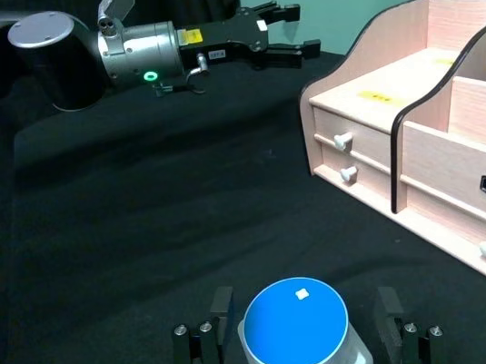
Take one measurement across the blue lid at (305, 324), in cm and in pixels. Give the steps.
True span ≈ 5.2 cm
Edges: (244, 324), (348, 324)
Span in pixels = 348 − 244 = 104 px
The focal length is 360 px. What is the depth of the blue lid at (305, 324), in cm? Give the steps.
Depth = focal length × true span / span in pixels = 360 × 5.2 / 104 = 18.0 cm
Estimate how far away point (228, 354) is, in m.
0.231
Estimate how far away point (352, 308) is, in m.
0.244
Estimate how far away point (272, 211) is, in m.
0.343
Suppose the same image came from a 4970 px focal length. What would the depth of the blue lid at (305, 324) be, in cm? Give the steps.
Depth = focal length × true span / span in pixels = 4970 × 5.2 / 104 = 248.5 cm
